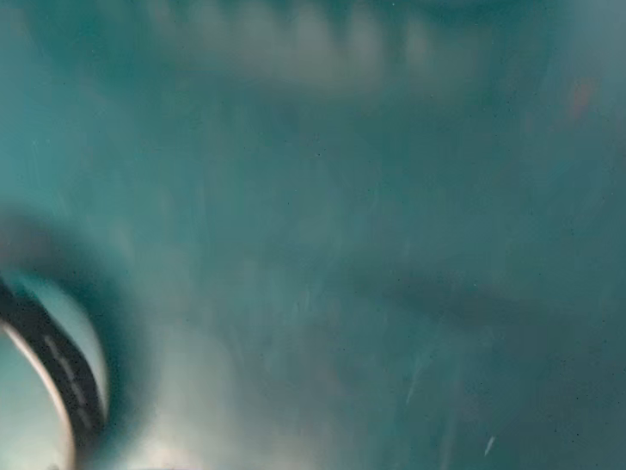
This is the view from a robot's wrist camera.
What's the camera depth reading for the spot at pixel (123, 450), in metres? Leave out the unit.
0.158
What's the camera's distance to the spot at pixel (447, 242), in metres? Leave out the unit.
0.160
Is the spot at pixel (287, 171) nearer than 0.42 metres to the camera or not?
Yes
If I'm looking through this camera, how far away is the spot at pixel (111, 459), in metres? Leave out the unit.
0.158
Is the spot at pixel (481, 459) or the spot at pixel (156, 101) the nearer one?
spot at pixel (481, 459)
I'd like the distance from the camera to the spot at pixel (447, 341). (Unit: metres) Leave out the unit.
0.155
